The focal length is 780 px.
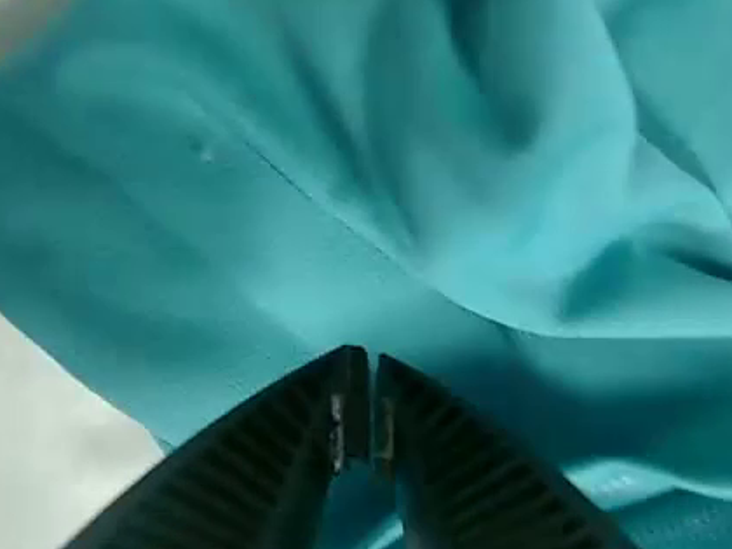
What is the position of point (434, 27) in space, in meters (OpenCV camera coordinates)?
(0.013, -0.045, 0.143)

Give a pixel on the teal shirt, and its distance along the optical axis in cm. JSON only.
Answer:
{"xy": [413, 140], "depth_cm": 14.6}

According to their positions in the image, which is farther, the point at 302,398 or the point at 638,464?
the point at 638,464

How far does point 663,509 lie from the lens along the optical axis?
6.76 inches

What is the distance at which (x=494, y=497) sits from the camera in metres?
0.10

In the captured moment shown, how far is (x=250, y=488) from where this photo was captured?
0.10 metres

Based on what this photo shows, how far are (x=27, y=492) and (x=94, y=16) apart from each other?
114 mm

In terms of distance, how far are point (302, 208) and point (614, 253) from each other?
6.3 centimetres

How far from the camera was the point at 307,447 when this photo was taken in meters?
0.11

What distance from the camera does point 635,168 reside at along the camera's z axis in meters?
0.15

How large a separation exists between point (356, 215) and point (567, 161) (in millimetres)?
41

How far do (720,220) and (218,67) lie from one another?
10.2 centimetres

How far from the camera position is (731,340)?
162 millimetres

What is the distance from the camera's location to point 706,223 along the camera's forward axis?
0.15 m

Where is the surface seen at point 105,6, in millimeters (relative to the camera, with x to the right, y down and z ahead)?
(-47, -49, 146)

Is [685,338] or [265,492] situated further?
[685,338]

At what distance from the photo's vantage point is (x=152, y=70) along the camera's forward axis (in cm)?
14.7
